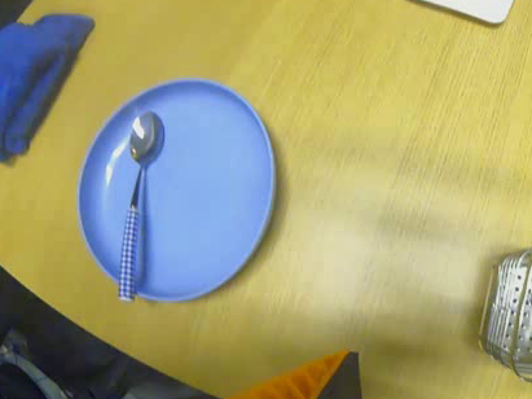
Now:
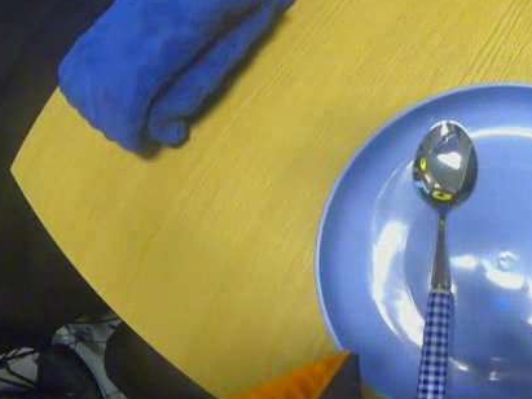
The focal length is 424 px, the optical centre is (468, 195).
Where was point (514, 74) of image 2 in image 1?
[194, 71]
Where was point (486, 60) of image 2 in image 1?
[180, 65]
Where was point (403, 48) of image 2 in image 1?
[136, 67]
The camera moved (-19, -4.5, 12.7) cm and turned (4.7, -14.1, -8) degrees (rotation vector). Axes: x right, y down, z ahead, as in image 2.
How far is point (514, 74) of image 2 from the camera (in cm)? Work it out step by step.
Same point in image 1: (194, 71)
Lens distortion: too large to triangulate
Depth ≈ 27.9 cm
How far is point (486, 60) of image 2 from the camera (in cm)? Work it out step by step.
Same point in image 1: (180, 65)
Lens distortion: too large to triangulate
Depth ≈ 28.4 cm
